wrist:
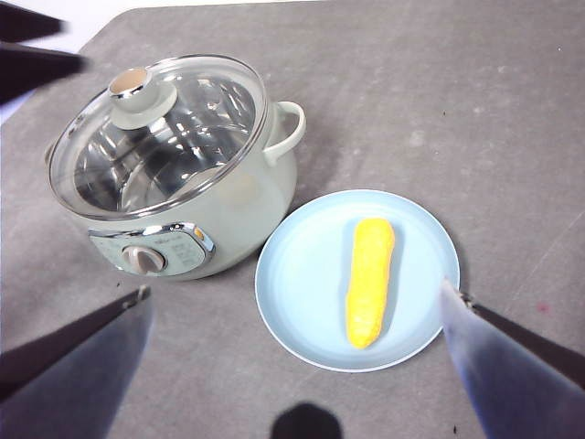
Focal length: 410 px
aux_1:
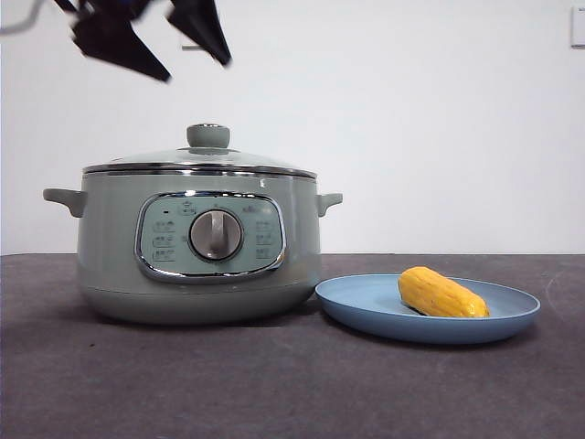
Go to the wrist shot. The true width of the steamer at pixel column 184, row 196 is 23.7 cm.
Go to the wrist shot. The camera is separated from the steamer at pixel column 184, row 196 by 36.1 cm.
